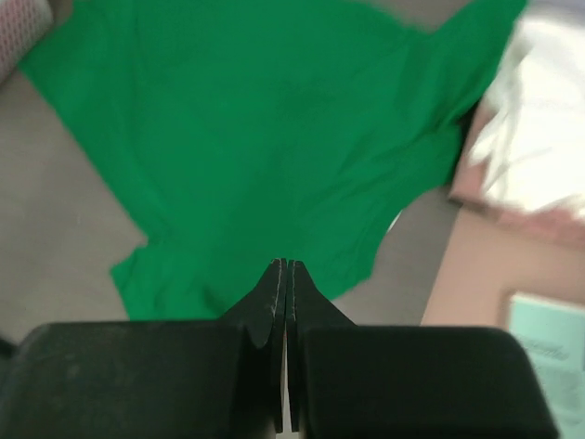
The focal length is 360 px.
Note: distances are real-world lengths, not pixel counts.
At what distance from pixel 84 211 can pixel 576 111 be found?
0.601 metres

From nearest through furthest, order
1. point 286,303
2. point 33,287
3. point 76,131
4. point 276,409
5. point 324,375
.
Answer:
1. point 324,375
2. point 276,409
3. point 286,303
4. point 33,287
5. point 76,131

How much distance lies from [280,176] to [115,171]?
230 mm

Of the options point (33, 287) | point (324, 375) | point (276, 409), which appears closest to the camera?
point (324, 375)

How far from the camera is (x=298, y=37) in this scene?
0.522 metres

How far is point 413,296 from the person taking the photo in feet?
1.424

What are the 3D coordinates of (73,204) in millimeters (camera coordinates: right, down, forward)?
(-302, -21, 500)

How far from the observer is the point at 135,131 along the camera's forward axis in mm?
507

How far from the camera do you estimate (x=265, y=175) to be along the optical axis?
1.583ft

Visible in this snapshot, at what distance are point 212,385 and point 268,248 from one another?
1.409 feet

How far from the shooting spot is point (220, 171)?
0.489 metres

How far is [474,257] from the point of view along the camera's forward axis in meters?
0.434

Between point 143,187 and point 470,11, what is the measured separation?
1.517 ft

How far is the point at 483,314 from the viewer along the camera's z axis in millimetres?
418

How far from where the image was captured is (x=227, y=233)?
470 millimetres

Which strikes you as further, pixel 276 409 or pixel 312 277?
pixel 312 277

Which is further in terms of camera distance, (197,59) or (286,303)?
(197,59)

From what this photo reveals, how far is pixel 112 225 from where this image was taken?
489 millimetres

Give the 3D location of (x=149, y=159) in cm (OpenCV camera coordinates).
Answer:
(-19.7, -8.3, 49.9)

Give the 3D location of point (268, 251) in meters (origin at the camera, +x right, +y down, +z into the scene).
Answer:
(-0.030, 0.040, 0.460)

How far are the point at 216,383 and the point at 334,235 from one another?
1.398ft

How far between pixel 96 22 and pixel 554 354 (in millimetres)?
754

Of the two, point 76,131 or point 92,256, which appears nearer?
point 92,256
